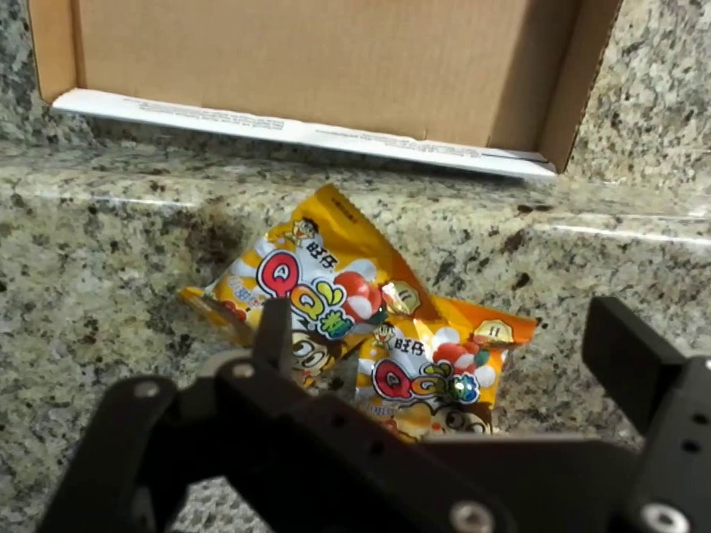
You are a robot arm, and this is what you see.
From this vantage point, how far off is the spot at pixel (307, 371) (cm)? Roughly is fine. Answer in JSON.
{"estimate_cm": 30}
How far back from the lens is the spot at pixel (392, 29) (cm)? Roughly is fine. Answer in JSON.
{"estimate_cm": 34}
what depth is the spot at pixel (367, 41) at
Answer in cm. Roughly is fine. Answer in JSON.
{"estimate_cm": 35}
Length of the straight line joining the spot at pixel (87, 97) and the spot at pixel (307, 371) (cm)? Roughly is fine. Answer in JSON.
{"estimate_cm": 22}
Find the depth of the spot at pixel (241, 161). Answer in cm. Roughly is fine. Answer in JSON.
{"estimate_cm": 37}
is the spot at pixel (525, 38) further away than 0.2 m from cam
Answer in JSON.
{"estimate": true}
